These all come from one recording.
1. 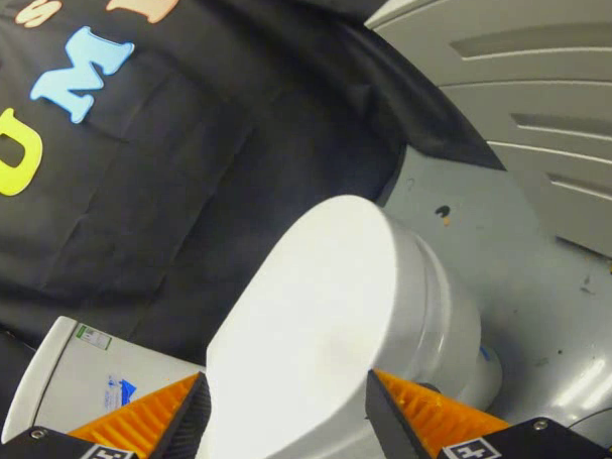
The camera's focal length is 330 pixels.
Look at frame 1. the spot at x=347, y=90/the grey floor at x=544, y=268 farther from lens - The spot at x=347, y=90.
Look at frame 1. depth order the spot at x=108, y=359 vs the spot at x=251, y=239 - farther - The spot at x=251, y=239.
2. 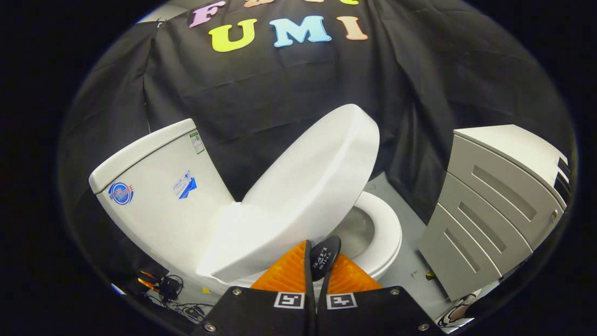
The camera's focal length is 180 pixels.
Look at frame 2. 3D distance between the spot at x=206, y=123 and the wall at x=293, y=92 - 545 millimetres.
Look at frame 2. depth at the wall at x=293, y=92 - 915 millimetres.
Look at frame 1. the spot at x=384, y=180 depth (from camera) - 1168 millimetres.
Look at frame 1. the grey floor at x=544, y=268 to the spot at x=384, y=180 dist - 733 millimetres.
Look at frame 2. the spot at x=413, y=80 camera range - 761 millimetres.
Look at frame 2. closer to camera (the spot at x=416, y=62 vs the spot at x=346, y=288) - The spot at x=346, y=288.
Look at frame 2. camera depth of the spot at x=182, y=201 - 312 millimetres.
